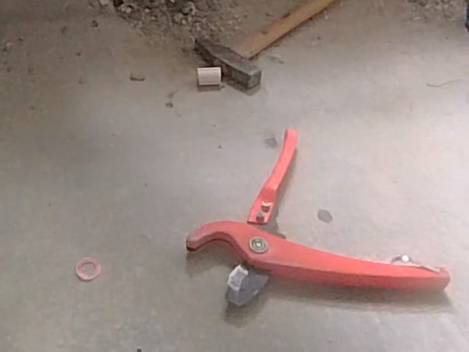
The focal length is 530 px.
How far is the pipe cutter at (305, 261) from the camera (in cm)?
46.3
